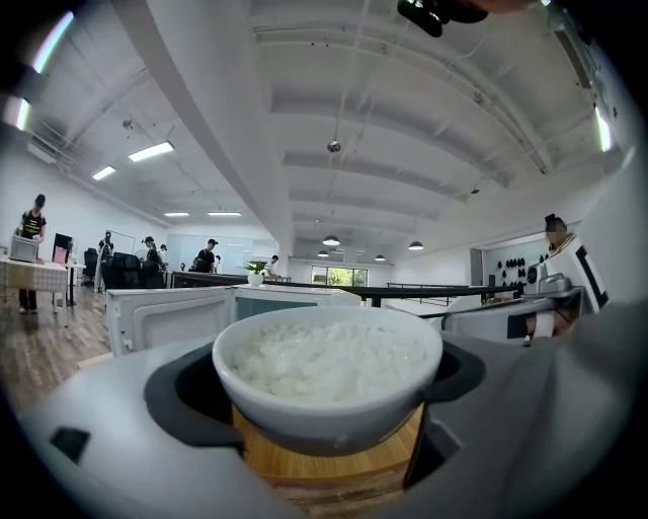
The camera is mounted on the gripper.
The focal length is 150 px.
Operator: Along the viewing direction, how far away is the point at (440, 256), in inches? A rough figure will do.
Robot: I'd say 197 in.
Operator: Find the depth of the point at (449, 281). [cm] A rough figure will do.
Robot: I'd say 459 cm.
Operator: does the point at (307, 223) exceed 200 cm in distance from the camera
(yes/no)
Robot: Yes
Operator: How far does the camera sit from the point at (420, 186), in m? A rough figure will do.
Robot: 3.46 m.
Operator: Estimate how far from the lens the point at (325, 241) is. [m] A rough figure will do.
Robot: Around 4.51 m.
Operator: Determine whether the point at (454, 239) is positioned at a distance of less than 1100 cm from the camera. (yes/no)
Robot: Yes
